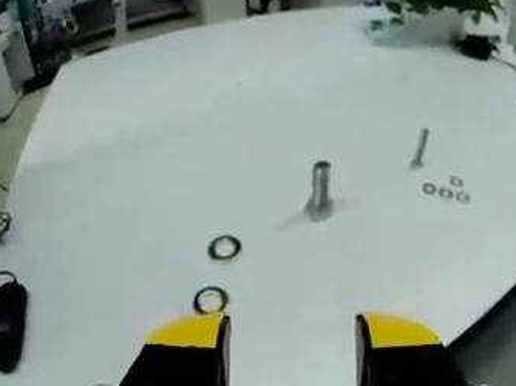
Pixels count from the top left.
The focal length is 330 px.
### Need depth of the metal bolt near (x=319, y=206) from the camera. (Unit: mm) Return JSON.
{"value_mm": 368}

